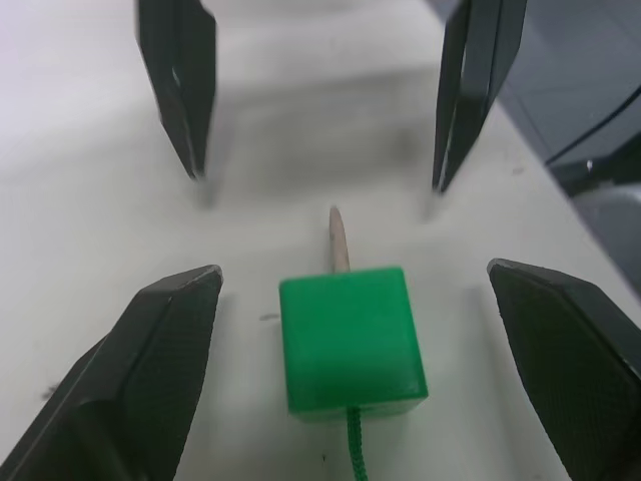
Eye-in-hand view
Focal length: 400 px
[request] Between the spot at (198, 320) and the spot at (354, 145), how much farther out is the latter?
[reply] 5.2cm
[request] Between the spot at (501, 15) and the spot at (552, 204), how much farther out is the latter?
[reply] 2.9cm
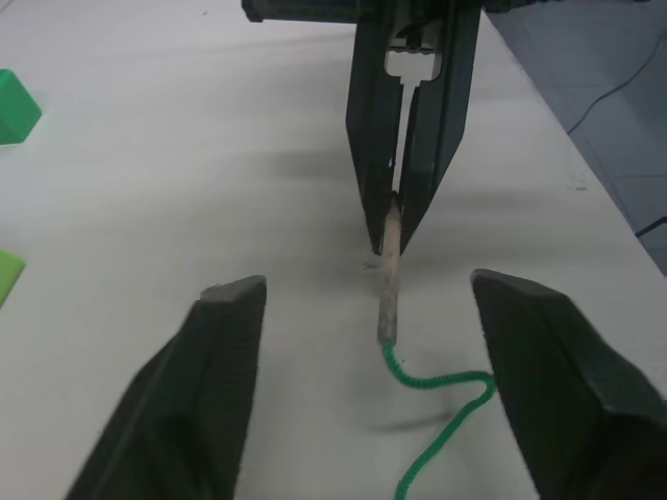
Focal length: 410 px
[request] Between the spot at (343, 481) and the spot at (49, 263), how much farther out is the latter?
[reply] 6.7cm
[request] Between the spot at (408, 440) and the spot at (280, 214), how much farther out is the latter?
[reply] 6.2cm
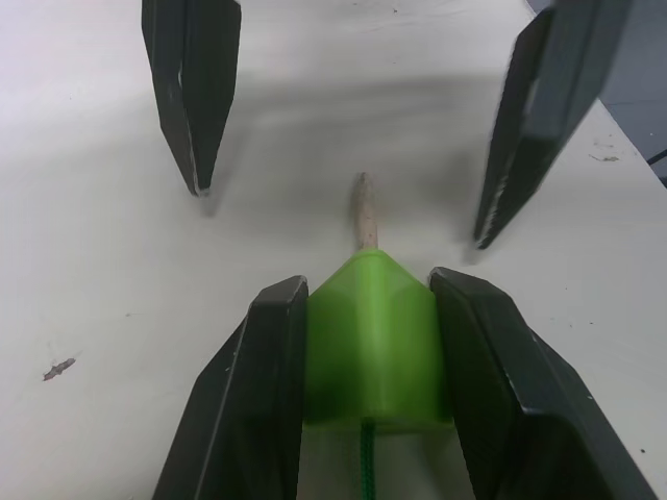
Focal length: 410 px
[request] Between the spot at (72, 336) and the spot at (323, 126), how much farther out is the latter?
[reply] 3.2cm
